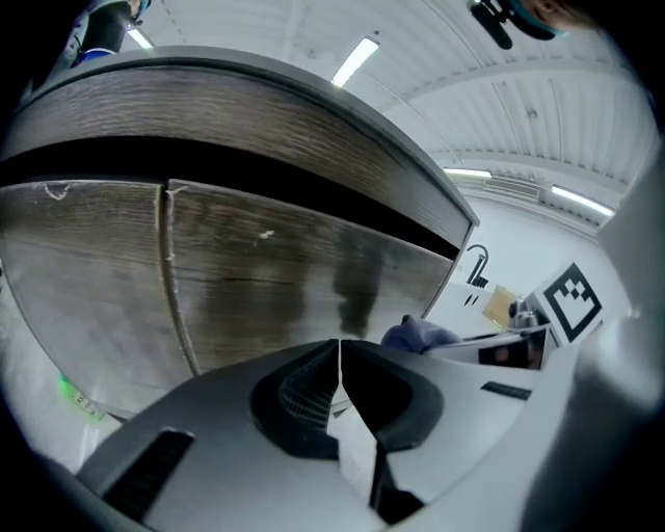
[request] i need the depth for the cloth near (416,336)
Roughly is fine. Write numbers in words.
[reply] Fifteen centimetres
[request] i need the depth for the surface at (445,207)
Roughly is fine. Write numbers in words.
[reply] Seventeen centimetres
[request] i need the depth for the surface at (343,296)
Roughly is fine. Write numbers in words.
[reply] Seventeen centimetres
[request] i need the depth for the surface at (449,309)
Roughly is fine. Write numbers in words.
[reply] Eighty-nine centimetres
